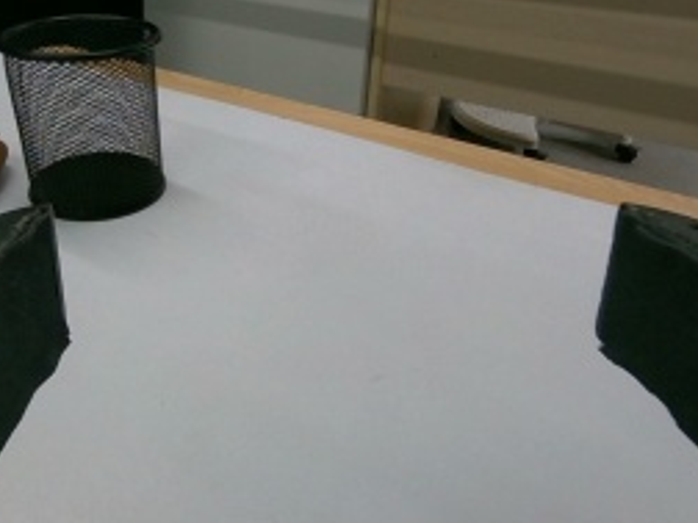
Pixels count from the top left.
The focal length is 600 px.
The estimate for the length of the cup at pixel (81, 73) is 4.9in.
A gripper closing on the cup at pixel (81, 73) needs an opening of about 2.9in.
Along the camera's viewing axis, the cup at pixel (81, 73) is 12.2in out.
